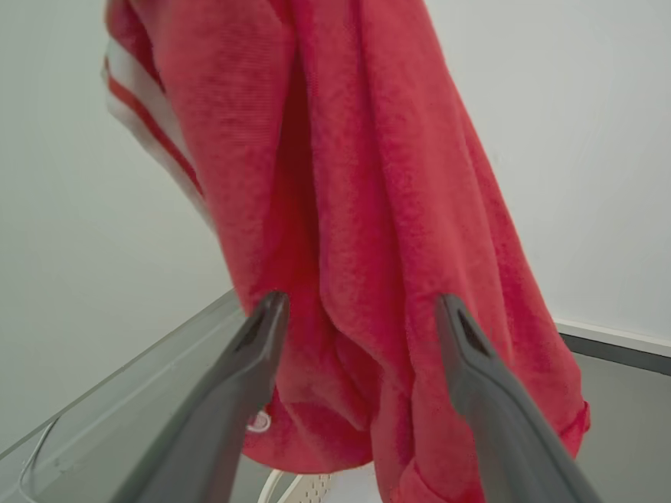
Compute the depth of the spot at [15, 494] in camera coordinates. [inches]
23.2

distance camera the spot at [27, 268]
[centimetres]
59.8

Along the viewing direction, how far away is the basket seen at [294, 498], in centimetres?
38.7

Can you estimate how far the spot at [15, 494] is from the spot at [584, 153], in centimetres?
104.4

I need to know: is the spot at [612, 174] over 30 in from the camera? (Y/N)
N

